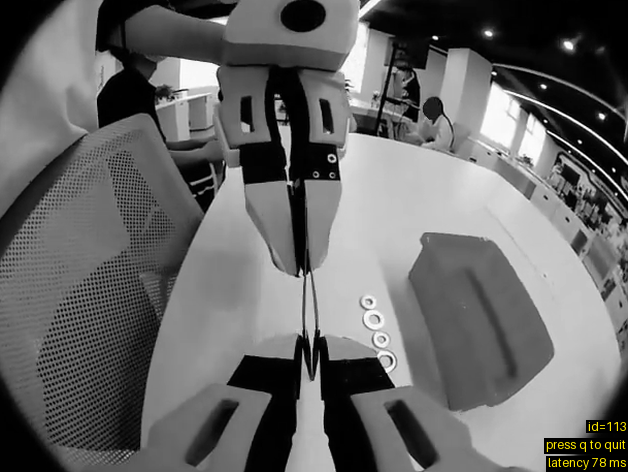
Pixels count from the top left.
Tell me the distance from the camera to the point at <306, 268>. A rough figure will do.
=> Its depth is about 11 cm.
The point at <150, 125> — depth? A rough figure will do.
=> It's 17 cm away.
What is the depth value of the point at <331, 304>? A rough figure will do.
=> Around 19 cm.
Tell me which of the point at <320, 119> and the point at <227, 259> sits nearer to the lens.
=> The point at <320, 119>, by the look of it.
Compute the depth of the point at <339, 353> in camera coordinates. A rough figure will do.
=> Its depth is about 9 cm.
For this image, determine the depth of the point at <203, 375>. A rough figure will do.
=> About 12 cm.
